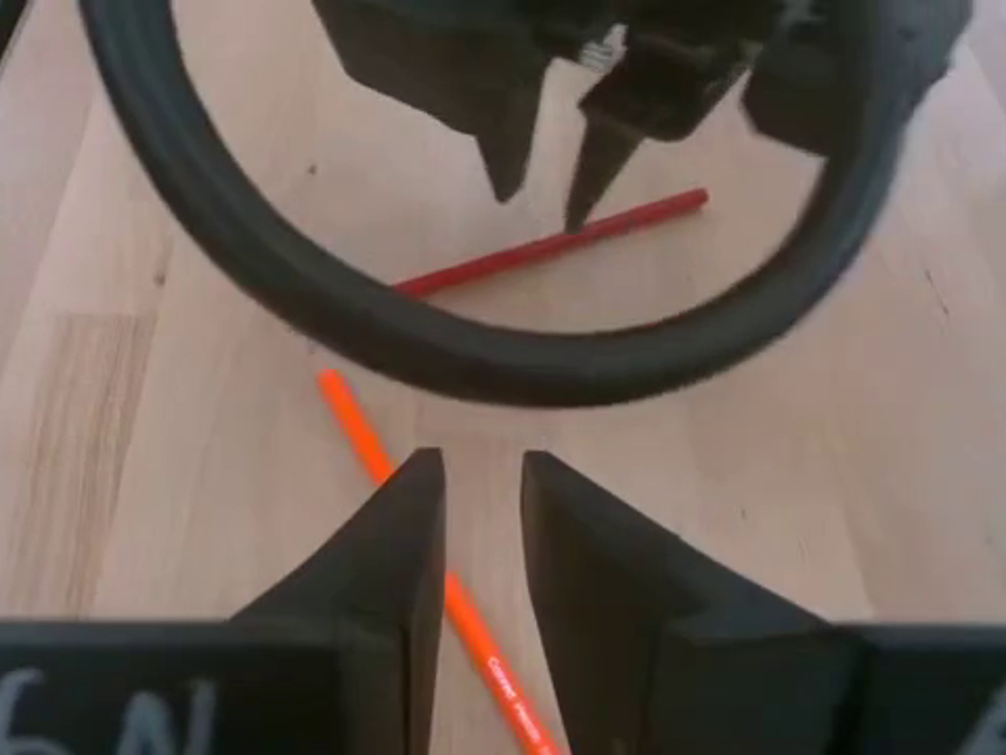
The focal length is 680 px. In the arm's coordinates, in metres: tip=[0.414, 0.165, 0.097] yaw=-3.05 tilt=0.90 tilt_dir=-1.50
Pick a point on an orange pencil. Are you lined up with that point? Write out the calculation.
Orange pencil: at (472, 630)
Where the gripper would land if lowered vertically: (450, 622)
Offset right in the picture ≈ 0.007 m
Offset up in the picture ≈ -0.003 m
Picture right, in the arm's axes = (cos(yaw), sin(yaw)) = (cos(-3.05), sin(-3.05)) = (-0.996, -0.091)
Picture up, in the arm's axes = (-sin(yaw), cos(yaw)) = (0.091, -0.996)
Move = offset right × picture right + offset up × picture up = 0.007 × (-0.996, -0.091) + (-0.003) × (0.091, -0.996) = (-0.007, 0.002) m
Target = tip + move = (0.414, 0.165) + (-0.007, 0.002) = (0.407, 0.167) m
Length of the move = √((-0.007)² + 0.002²) = 0.007 m
Lined up (within 0.02 m)? 0.007 < 0.02, so yes
